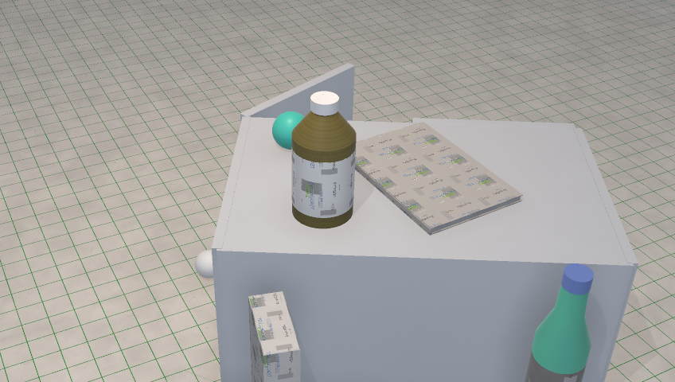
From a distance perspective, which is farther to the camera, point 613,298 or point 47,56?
point 47,56

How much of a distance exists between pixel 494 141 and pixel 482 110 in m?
0.528

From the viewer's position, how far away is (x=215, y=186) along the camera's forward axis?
139.9 cm

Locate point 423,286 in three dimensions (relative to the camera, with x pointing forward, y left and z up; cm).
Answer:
(93.8, -9.4, -10.5)

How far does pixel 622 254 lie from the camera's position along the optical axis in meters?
0.930

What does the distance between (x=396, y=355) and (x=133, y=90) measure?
90.1 cm

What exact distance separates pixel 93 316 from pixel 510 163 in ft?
1.907

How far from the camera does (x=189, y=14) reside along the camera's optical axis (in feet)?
6.486

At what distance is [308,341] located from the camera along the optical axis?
38.92 inches

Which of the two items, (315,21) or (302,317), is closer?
(302,317)

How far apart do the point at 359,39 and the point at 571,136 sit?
33.01 inches

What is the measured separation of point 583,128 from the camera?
1589 mm

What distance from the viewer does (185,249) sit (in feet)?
4.137

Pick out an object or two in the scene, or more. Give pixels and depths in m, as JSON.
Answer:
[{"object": "bottle", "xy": [323, 165], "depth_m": 0.906}, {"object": "book", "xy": [431, 177], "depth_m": 1.029}]

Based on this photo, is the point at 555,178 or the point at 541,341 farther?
the point at 555,178

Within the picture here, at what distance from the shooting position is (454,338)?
98.1 cm

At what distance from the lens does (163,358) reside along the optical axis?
1079 millimetres

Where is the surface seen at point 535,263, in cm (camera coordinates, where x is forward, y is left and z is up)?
(91.6, -21.2, -7.8)
